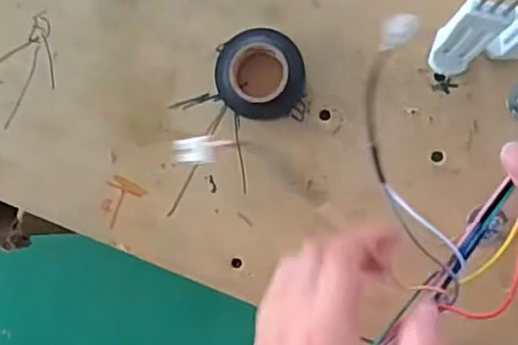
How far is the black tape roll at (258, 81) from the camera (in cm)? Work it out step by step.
Edges: (260, 27), (260, 120)
Real size ≈ 5.9 cm
Apparent size = 120 − 27 = 93 px
Focal length ≈ 630 px
Distance from the camera = focal length × real size ÷ apparent size = 630 × 5.9 ÷ 93 = 40.0 cm
